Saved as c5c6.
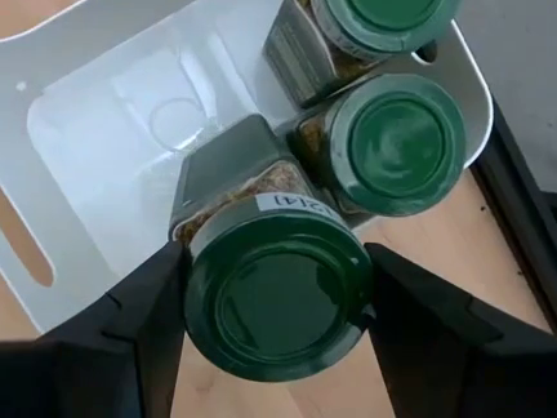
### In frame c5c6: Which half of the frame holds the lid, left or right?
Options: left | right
right

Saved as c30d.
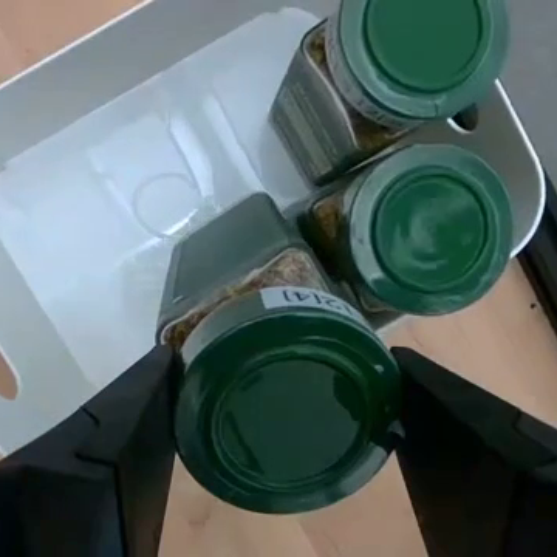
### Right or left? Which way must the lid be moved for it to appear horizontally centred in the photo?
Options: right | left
left

